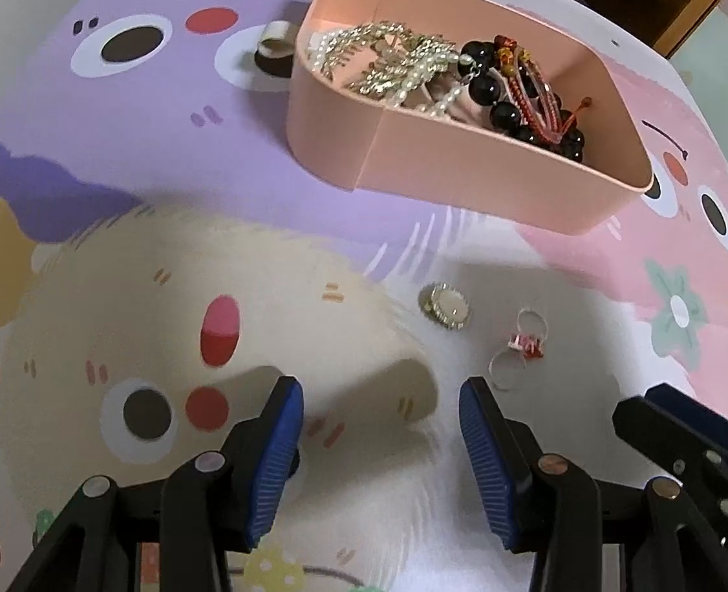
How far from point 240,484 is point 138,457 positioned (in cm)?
6.4

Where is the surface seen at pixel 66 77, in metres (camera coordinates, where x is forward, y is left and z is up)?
(0.155, 0.173, 0.124)

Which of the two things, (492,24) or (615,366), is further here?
(492,24)

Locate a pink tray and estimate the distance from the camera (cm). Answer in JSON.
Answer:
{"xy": [430, 175], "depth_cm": 15.3}

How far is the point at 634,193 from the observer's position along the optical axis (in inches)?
5.65

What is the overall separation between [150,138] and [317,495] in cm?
16.3

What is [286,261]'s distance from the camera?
147mm

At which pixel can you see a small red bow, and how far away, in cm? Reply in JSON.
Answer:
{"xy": [520, 345], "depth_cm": 15.1}

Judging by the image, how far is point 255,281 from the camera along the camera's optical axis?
0.464 feet

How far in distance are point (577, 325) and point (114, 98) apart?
0.834ft

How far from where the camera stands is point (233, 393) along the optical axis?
0.126 metres

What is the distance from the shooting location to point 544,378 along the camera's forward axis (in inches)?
6.01

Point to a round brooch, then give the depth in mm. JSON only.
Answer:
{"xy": [446, 305], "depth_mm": 153}

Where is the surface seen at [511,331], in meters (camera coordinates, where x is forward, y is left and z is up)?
(0.157, -0.061, -0.015)

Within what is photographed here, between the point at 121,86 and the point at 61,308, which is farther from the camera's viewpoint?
the point at 121,86

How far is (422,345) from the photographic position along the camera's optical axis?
5.77 inches

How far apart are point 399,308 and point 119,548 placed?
0.121 meters

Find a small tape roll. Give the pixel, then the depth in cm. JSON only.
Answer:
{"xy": [275, 40], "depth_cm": 15.1}

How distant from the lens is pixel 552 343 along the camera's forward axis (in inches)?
6.27

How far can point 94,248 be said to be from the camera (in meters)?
0.131
